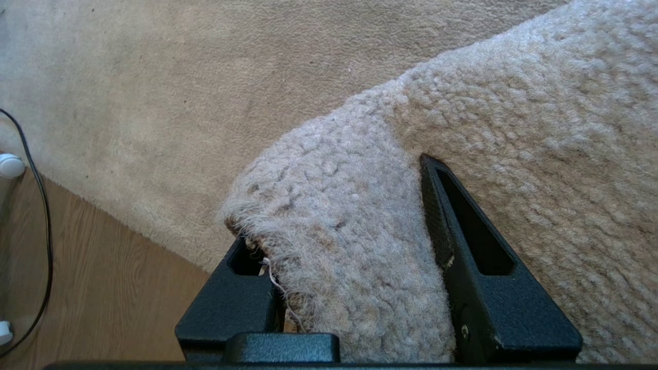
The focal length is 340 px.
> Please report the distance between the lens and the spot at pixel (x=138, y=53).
approx. 61.0 cm
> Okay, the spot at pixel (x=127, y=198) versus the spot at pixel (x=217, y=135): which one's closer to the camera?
the spot at pixel (x=217, y=135)
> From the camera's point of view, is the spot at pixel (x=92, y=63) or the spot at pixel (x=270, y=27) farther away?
the spot at pixel (x=92, y=63)
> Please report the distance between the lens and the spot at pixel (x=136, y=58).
approx. 61.3 cm
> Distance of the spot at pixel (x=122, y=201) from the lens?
approx. 59.7 cm
